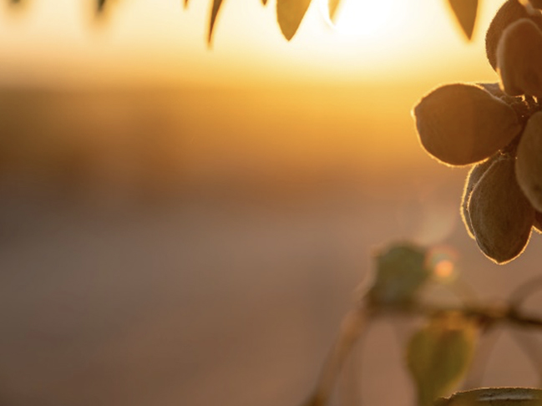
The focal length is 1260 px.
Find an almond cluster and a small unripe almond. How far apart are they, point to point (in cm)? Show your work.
Almond cluster: at (514, 137), depth ~ 45.6 cm
Small unripe almond: at (500, 213), depth ~ 44.9 cm
Offset in the image plane ~ 2.8 cm
Depth offset = 45.6 - 44.9 = 0.7 cm
Total distance = sqrt(offset in the image plane**2 + depth offset**2) = sqrt(2.8**2 + 0.7**2) = 2.9 cm
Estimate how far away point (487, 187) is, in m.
0.453
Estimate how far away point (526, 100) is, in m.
0.460
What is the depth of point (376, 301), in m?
0.327
